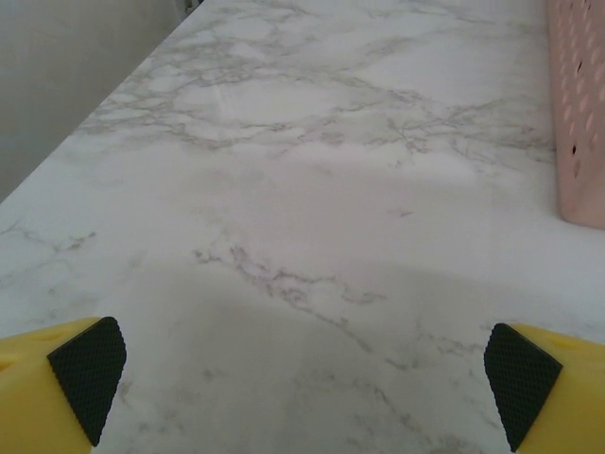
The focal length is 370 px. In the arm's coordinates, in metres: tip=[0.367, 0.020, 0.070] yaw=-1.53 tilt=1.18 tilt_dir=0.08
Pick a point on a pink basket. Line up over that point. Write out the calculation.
Pink basket: pixel (577, 21)
Where the gripper would land: (320, 400)
Gap right in the picture ≈ 0.159 m
Gap up in the picture ≈ 0.197 m
Picture right, in the arm's axes = (cos(yaw), sin(yaw)) = (cos(-1.53), sin(-1.53)) = (0.041, -0.999)
Picture up, in the arm's axes = (-sin(yaw), cos(yaw)) = (0.999, 0.041)
Move = gap right × picture right + gap up × picture up = 0.159 × (0.041, -0.999) + 0.197 × (0.999, 0.041) = (0.203, -0.151) m
Goal = tip + move = (0.367, 0.020) + (0.203, -0.151) = (0.570, -0.131) m
Distance to move = √(0.203² + (-0.151)²) = 0.253 m
Already lined up (within 0.02 m)? 0.253 ≥ 0.02, so no
